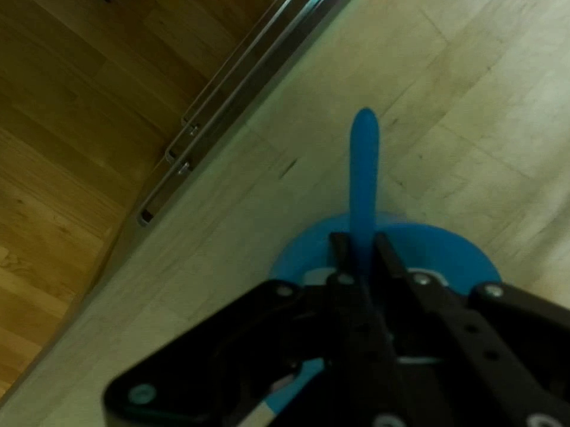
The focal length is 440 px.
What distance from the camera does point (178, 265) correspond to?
0.216 m

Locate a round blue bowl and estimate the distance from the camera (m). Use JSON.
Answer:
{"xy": [449, 255], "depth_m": 0.180}

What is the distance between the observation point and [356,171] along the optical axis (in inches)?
5.81

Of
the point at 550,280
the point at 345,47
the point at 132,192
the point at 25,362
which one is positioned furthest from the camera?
the point at 25,362

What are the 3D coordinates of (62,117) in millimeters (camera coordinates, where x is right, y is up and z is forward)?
(-534, 232, 1037)

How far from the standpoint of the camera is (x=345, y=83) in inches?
7.66

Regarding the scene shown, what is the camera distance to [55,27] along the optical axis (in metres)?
0.955

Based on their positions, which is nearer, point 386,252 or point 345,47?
point 386,252

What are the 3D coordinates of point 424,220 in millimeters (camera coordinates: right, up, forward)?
(72, -4, 228)

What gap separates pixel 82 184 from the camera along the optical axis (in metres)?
1.113

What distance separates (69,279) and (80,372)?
1116mm

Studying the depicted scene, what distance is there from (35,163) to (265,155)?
1073 millimetres

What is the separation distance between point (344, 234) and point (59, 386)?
18.3 cm

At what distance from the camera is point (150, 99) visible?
3.449ft

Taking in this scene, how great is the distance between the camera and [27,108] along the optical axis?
3.341 ft

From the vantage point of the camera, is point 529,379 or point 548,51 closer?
point 529,379

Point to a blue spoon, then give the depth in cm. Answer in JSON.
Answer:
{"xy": [364, 157], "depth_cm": 14.5}

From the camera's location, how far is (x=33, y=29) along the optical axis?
3.122 feet

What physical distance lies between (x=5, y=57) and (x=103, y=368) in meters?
1.006
